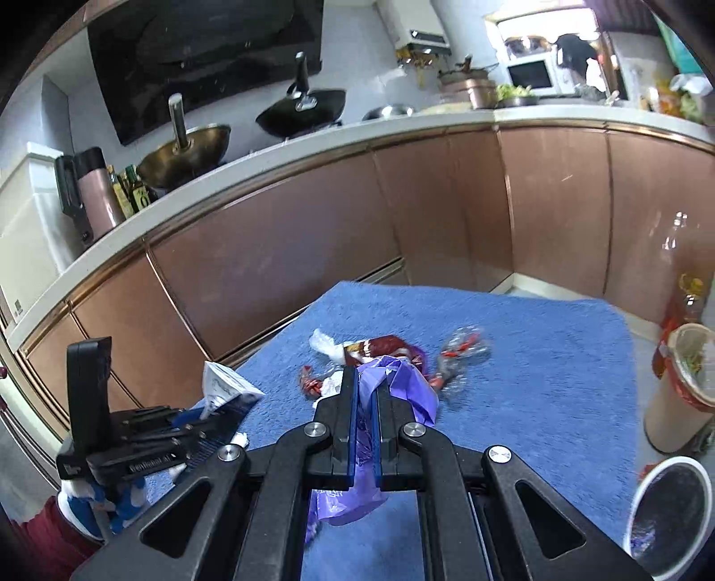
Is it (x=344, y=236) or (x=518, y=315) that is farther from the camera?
(x=344, y=236)

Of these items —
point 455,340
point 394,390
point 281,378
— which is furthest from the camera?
point 281,378

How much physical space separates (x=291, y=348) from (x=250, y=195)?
0.331 metres

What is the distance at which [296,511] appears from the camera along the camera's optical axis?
0.165 feet

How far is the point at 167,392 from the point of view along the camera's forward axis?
539mm

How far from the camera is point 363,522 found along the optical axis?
19.8 centimetres

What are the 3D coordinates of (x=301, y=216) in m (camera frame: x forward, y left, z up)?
(0.592, 0.141, 0.200)

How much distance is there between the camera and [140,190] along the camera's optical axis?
0.659 metres

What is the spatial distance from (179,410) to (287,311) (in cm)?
45.1

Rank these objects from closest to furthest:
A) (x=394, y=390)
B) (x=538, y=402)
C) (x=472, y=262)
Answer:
(x=394, y=390) → (x=538, y=402) → (x=472, y=262)

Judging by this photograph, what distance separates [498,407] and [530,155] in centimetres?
95.3

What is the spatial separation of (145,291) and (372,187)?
59.6cm

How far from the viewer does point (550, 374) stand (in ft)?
0.868

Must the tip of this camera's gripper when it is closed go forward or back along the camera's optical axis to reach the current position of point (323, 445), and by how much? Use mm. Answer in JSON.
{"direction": "back", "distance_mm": 55}

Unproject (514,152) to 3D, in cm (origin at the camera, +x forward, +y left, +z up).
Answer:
(82.0, -57.0, 57.8)

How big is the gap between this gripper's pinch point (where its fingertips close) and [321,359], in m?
0.307

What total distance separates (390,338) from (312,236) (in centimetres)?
36.8

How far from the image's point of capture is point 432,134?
69.1cm

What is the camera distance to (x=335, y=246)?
662mm

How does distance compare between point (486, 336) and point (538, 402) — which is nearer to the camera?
point (538, 402)

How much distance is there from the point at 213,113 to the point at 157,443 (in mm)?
1189

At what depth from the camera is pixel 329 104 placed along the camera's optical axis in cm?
69.9

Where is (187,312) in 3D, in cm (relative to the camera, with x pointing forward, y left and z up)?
(52.1, 39.1, -1.6)

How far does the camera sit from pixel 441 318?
41.9 cm

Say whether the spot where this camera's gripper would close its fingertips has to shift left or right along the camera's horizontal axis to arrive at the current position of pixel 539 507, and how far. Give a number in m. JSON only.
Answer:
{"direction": "right", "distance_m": 0.044}

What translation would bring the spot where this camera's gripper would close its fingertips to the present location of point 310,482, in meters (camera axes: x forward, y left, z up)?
(-0.063, 0.016, -0.014)

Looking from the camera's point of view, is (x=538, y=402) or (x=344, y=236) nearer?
(x=538, y=402)
